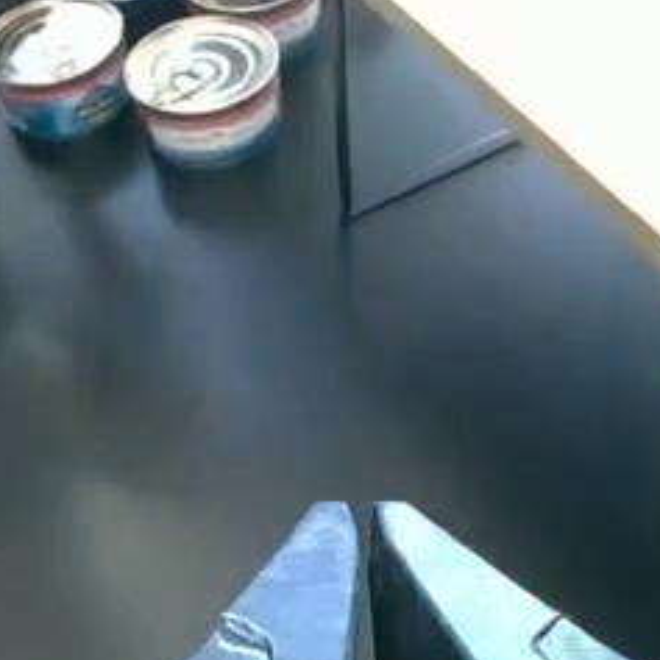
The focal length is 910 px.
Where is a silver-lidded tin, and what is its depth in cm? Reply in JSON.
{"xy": [204, 62], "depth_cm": 52.0}
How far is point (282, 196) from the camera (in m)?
0.508
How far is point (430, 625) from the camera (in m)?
0.076
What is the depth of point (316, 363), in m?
0.438
